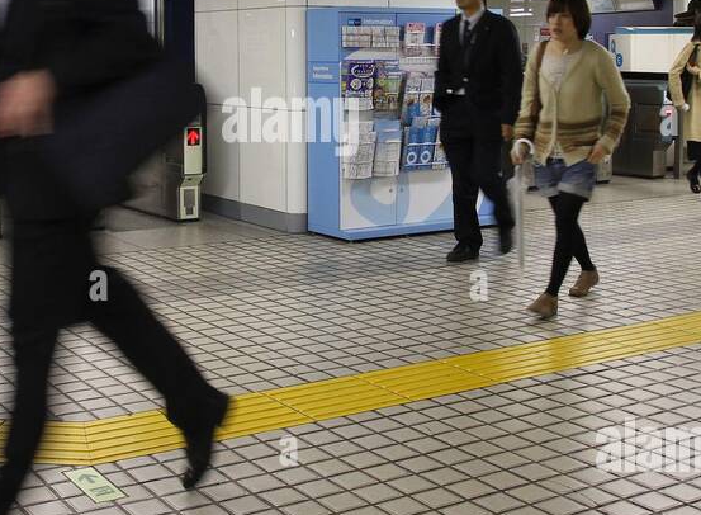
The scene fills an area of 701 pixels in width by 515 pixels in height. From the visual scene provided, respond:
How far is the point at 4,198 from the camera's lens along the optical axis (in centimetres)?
301

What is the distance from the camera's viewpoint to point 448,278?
312 inches

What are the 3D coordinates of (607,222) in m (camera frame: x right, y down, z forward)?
(2.48, -0.35, 10.68)

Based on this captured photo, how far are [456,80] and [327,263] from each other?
172 centimetres

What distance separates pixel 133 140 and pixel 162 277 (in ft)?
16.4

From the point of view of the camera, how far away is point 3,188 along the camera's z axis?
9.87 ft

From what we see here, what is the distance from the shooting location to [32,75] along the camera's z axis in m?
2.77

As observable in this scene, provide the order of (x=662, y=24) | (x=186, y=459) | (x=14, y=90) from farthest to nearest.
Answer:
(x=662, y=24)
(x=186, y=459)
(x=14, y=90)

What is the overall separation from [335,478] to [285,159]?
5.94 m

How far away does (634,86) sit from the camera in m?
14.7

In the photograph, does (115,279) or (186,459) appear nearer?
(115,279)

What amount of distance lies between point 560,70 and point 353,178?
304cm

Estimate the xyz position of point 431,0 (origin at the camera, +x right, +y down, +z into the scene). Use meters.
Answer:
(0.76, -2.41, 10.10)

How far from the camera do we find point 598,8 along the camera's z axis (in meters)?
22.7

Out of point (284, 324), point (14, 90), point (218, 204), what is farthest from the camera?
point (218, 204)

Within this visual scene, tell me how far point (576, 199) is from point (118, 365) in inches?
113

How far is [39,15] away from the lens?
2.91 meters

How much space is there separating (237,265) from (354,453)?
4.05 m

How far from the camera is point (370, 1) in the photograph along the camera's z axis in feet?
31.9

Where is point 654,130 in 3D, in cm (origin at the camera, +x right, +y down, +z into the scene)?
(399, -169, 1445)

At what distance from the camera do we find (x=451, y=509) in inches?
154

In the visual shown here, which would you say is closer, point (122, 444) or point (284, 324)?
point (122, 444)

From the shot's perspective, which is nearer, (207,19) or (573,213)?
(573,213)
